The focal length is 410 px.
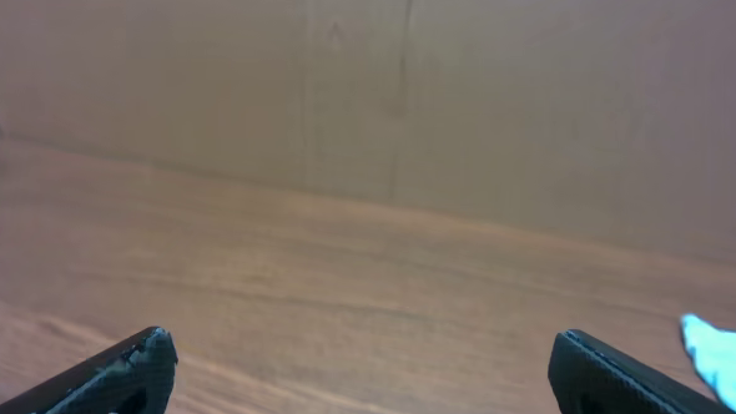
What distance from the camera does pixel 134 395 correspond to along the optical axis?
79 millimetres

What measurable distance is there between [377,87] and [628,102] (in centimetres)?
32.7

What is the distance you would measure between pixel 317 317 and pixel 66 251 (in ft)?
1.016

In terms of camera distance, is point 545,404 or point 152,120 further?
point 152,120

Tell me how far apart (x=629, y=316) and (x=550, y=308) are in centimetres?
8.4

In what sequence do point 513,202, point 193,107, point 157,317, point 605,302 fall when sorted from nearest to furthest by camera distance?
point 157,317
point 605,302
point 513,202
point 193,107

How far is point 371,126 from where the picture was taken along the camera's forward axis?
0.606m

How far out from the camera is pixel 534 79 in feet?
1.734

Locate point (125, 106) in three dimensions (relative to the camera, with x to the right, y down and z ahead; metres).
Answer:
(-0.428, -0.177, 0.699)

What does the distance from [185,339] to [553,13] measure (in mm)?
544

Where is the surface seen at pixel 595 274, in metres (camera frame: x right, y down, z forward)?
(0.281, 0.084, 0.503)

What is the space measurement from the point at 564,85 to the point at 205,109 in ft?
1.777

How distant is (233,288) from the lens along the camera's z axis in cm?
42.0

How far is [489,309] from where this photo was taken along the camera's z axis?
0.424 m

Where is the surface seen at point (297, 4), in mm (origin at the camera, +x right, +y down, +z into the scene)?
(-99, -284, 559)

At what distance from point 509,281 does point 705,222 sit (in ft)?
1.010

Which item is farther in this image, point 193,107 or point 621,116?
point 193,107

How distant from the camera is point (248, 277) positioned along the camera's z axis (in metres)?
0.440

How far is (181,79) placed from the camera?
65.0 centimetres

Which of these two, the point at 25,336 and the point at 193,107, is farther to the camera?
the point at 193,107

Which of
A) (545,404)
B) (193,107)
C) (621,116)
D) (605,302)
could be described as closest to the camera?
(545,404)

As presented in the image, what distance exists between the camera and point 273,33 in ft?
1.915

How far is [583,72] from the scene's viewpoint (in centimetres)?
51.3
